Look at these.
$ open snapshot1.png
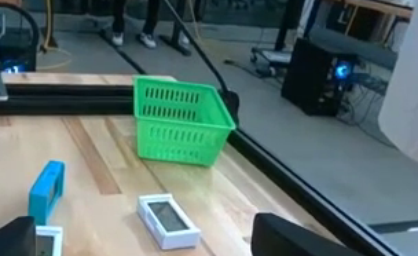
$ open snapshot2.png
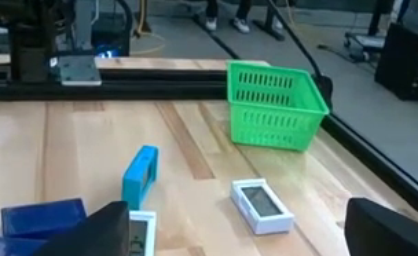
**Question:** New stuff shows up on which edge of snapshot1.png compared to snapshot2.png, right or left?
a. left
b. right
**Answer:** b

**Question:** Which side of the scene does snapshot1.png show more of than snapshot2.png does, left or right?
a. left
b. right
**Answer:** b

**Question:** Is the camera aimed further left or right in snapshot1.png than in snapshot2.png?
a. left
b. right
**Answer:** b

